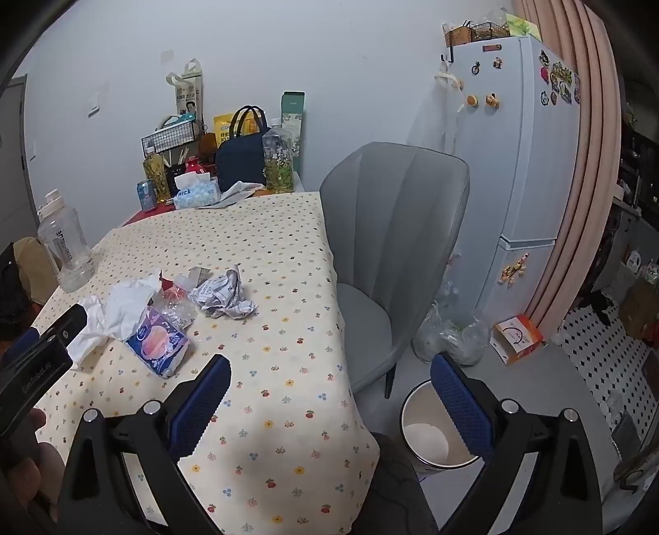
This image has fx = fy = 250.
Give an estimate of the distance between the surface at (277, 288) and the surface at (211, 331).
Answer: 111 millimetres
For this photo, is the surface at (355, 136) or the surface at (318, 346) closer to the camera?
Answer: the surface at (318, 346)
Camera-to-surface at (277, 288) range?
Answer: 347 millimetres
